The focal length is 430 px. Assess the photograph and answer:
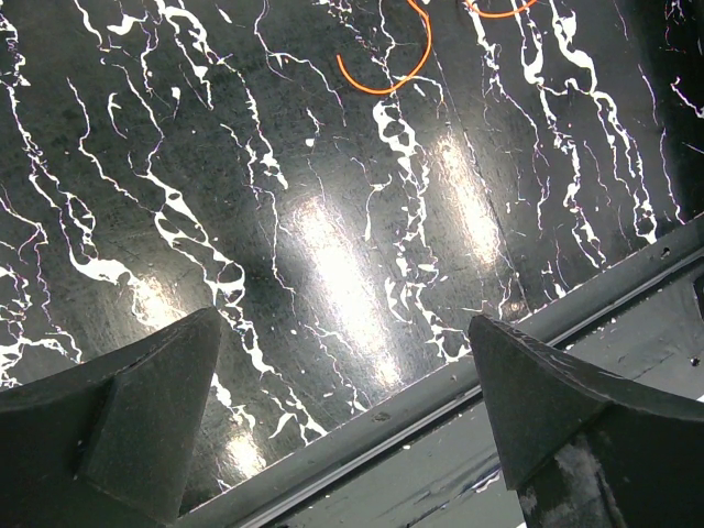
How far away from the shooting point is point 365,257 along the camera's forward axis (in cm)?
31.4

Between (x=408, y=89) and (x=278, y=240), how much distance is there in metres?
0.145

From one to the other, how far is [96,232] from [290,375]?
15.9cm

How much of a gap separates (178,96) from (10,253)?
14.0 cm

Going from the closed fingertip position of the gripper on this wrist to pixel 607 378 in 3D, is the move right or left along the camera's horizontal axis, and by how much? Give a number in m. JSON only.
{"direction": "right", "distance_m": 0.056}

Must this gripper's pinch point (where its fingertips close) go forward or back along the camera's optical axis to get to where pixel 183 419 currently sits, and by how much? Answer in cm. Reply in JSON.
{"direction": "back", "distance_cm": 3.4}

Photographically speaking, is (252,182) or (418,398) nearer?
(252,182)

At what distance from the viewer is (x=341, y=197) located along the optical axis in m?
0.306

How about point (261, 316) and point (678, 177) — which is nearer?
point (261, 316)

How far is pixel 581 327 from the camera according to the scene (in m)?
0.372

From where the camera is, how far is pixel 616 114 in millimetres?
359

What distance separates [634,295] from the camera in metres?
0.385

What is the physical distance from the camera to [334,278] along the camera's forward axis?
12.19 inches

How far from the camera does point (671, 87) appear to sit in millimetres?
371

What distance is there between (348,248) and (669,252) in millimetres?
307

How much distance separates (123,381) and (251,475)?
0.258 metres

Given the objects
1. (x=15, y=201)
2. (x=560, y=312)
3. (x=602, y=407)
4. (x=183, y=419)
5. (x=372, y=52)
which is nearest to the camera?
(x=602, y=407)

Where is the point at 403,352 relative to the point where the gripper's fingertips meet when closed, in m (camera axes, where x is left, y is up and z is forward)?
(-0.040, -0.045, 0.179)

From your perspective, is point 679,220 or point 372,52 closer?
point 372,52

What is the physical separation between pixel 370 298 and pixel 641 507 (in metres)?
0.252

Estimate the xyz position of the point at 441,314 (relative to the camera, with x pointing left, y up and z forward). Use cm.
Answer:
(-6.8, -3.6, 33.4)

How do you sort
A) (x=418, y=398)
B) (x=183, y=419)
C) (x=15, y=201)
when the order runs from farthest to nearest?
1. (x=418, y=398)
2. (x=15, y=201)
3. (x=183, y=419)

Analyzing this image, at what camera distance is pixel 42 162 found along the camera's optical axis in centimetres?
25.7

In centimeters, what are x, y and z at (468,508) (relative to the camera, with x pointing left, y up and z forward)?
(-9.4, -19.8, 34.9)

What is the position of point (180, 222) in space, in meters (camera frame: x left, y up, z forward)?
(0.113, 0.030, 0.280)

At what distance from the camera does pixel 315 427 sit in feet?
1.035

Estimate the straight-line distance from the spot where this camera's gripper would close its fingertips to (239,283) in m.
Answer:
0.163
